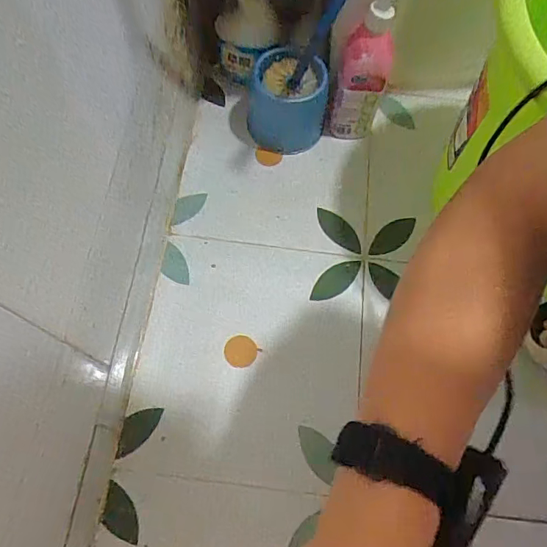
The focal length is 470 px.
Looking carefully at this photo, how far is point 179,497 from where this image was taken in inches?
20.33

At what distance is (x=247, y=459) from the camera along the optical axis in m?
0.53

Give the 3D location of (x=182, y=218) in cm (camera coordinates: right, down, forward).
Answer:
(-12.7, -7.6, 64.9)

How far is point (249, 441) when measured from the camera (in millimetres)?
541

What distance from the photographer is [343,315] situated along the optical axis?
0.60 meters

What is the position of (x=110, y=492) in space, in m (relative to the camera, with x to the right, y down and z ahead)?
(-0.179, 0.241, 0.512)

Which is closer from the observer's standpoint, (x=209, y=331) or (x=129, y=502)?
(x=129, y=502)

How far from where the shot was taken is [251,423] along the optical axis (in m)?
0.55

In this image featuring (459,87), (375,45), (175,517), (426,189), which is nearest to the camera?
(175,517)

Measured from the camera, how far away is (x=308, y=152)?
0.70m

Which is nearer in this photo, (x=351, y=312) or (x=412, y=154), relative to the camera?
(x=351, y=312)

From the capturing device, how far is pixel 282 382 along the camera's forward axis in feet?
1.84

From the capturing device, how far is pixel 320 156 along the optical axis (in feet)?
2.35

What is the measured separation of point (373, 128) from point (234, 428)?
470mm

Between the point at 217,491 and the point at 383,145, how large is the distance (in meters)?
0.56

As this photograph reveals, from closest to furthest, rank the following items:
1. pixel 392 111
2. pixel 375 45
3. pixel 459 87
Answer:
pixel 375 45 → pixel 392 111 → pixel 459 87

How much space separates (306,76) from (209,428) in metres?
0.48

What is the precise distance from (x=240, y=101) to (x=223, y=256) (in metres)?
0.25

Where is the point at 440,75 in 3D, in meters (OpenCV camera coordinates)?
(0.252, -0.299, 0.702)

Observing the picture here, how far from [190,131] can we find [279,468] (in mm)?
455

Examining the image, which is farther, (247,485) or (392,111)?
(392,111)

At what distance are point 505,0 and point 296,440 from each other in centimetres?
50.1

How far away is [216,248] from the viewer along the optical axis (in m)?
0.62
